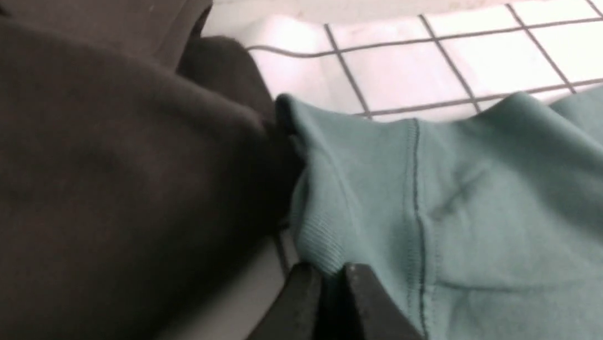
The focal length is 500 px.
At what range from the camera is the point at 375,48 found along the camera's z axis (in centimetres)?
20.5

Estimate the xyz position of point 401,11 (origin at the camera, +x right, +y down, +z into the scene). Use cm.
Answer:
(4.5, -7.0, 22.3)

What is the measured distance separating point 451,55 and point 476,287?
4.06 inches

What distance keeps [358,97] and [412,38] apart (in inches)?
1.73

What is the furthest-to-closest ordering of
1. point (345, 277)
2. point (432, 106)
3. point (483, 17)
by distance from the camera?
point (483, 17), point (432, 106), point (345, 277)

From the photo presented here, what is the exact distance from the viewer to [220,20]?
210 millimetres

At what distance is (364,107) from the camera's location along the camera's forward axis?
185mm

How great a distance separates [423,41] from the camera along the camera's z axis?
0.689 ft

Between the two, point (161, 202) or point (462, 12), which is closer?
point (161, 202)

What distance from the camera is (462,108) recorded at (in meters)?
0.190

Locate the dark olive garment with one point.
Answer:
(103, 162)

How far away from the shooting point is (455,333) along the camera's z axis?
0.453 ft

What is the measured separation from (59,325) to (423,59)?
15.9 centimetres

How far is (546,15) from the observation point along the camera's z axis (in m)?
0.229

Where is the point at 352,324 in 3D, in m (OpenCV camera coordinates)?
(0.010, 0.029, 0.094)

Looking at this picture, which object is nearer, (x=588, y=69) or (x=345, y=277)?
(x=345, y=277)

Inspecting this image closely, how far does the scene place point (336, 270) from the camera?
107 millimetres

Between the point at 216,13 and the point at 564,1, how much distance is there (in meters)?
0.164
